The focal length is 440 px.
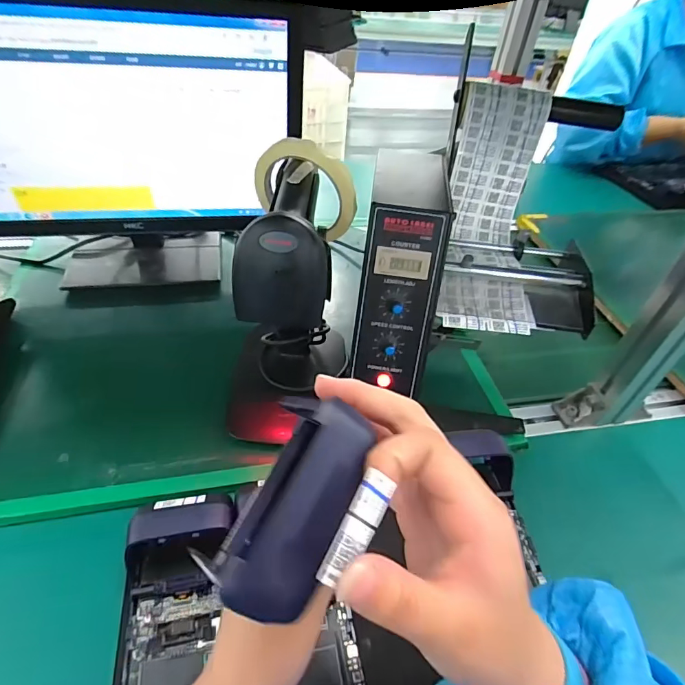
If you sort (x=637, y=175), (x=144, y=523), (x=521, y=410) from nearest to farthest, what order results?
(x=144, y=523)
(x=521, y=410)
(x=637, y=175)

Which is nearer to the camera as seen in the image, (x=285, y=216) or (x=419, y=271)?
(x=285, y=216)

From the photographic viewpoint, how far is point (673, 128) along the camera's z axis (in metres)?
1.006

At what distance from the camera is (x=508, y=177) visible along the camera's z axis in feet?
1.496

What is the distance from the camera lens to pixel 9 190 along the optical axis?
0.530 metres

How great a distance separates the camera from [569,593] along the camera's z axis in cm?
23.4

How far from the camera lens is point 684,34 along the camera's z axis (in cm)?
100.7

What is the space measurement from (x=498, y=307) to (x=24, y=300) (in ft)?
1.932

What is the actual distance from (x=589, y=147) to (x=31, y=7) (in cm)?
111.5

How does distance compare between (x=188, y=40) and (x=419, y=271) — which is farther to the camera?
(x=188, y=40)

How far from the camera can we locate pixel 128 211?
57.3 centimetres

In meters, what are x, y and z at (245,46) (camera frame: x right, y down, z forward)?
(-0.100, -0.303, 0.452)

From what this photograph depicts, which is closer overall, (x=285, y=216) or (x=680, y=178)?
(x=285, y=216)

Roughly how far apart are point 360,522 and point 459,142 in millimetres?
407

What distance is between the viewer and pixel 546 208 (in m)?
1.338

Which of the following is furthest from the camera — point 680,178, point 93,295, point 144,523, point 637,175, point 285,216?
point 637,175

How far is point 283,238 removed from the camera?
30.0 cm

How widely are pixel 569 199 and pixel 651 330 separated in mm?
988

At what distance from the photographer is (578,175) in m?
1.219

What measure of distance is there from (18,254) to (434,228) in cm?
67.3

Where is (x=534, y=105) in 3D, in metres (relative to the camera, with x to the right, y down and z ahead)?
(0.187, -0.231, 0.429)

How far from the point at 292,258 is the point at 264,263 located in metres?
0.020

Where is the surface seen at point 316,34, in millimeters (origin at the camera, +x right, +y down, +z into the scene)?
(-83, -993, 1422)
